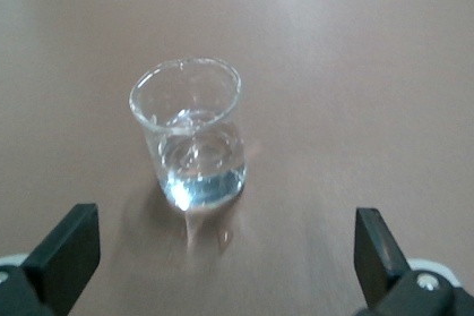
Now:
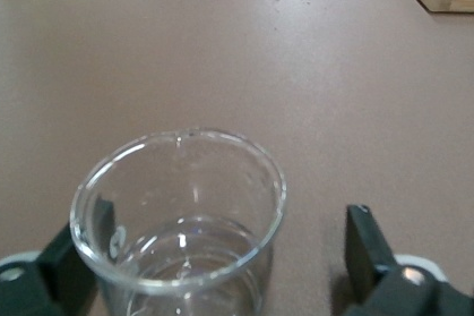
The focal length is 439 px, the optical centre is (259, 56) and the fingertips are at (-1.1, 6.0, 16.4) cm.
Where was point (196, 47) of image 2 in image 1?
out of view
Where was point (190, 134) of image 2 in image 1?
[188, 64]
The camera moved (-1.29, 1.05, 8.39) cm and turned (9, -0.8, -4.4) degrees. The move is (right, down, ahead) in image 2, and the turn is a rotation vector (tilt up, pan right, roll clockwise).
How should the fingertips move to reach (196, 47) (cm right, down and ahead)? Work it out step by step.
Same point in image 1: out of view, so can't triangulate
Depth by eye ≈ 30.0 cm
Right of the camera = (x − centre x) × depth ÷ focal length = (196 − 259) × 30.0 ÷ 439 = -4.3 cm
Down from the camera = (y − centre y) × depth ÷ focal length = (47 − 56) × 30.0 ÷ 439 = -0.6 cm
Offset = (right, down, depth) − fingertips = (-4.3, -0.6, 30.0) − (-1.1, 6.0, 16.4) = (-3.2, -6.6, 13.6) cm
Would the fingertips close on that exact spot? no
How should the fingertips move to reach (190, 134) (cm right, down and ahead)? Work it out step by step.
Same point in image 1: (188, 64)
Lens distortion: small
Corrected for the turn = (188, 64) rotated by (-9, 0.8, 4.4) degrees = (190, 128)
Parallax in y = 128 − 134 = -6 px, too small to triangulate
Depth by eye ≈ 19.4 cm
Right of the camera = (x − centre x) × depth ÷ focal length = (190 − 259) × 19.4 ÷ 439 = -3.0 cm
Down from the camera = (y − centre y) × depth ÷ focal length = (134 − 56) × 19.4 ÷ 439 = 3.4 cm
Offset = (right, down, depth) − fingertips = (-3.0, 3.4, 19.4) − (-1.1, 6.0, 16.4) = (-1.9, -2.6, 3.0) cm
Would the fingertips close on that exact spot? no
